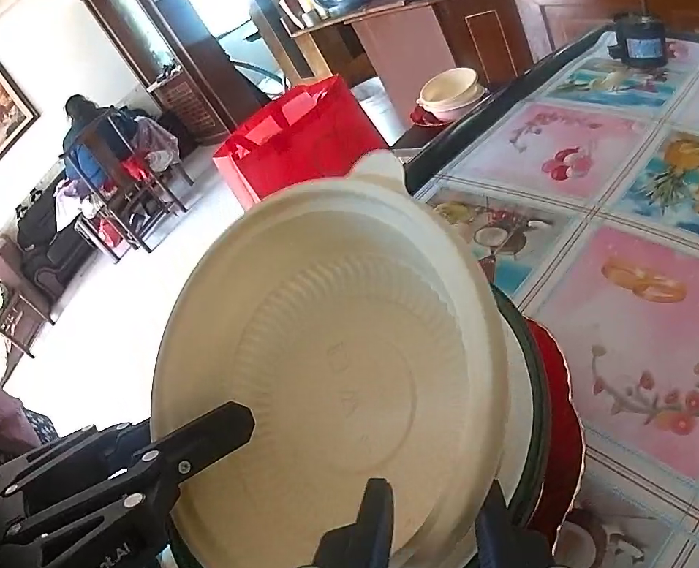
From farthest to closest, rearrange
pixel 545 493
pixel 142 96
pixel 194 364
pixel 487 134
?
pixel 142 96
pixel 487 134
pixel 194 364
pixel 545 493

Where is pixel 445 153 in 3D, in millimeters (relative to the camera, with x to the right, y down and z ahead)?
(85, -126, 408)

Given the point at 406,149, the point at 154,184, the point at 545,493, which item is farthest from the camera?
the point at 154,184

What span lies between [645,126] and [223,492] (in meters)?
0.407

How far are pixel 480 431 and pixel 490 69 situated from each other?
1.527m

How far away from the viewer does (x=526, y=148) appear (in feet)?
1.181

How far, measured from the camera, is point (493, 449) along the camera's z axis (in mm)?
97

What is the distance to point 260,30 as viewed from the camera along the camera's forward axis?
6.807ft

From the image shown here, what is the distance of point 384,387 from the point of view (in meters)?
0.168

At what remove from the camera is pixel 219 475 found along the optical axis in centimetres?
16.8

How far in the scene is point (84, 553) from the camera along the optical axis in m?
0.090

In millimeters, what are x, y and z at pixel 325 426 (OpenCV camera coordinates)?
(-11, 57, 177)

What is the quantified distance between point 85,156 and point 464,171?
292.3 centimetres

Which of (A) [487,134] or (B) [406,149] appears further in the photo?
(B) [406,149]

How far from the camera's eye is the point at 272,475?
17.2 cm

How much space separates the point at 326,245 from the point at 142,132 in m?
3.406

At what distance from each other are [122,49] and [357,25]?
378.1 centimetres

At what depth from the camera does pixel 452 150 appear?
0.407 meters

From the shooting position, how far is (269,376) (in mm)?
191

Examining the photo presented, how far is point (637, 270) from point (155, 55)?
4.962 m

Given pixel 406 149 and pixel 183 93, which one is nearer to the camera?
pixel 406 149

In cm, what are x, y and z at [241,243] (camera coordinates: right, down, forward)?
(-4.4, -1.7, 18.0)

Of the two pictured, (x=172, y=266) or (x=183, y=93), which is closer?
(x=172, y=266)
